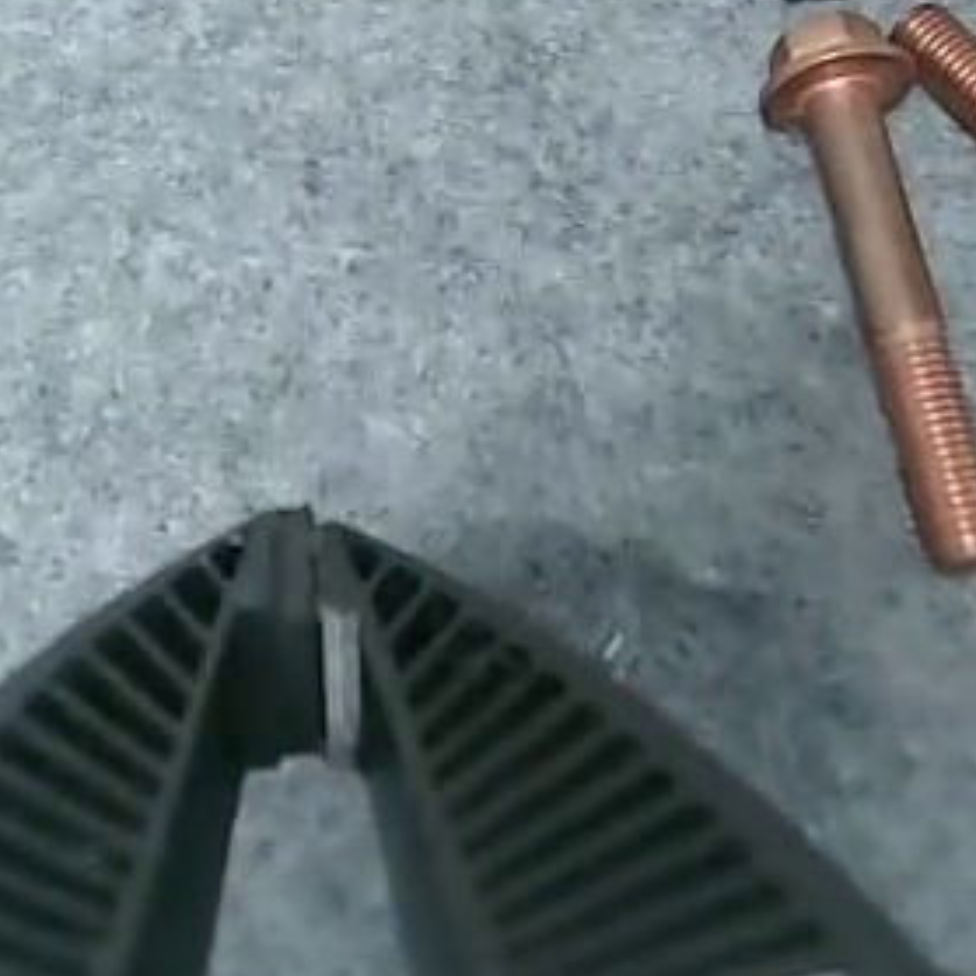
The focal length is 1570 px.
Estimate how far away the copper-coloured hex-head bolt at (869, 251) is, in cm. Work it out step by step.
Actual size ≈ 7.4 cm
Edge pixels: (821, 14), (934, 566)
Apparent size = √((934 − 821)² + (566 − 14)²) = 563 px
Distance from the camera = focal length × actual size ÷ apparent size = 1570 × 7.4 ÷ 563 = 20.6 cm
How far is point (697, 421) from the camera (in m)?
0.200
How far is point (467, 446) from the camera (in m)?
0.198
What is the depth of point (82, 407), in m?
0.200
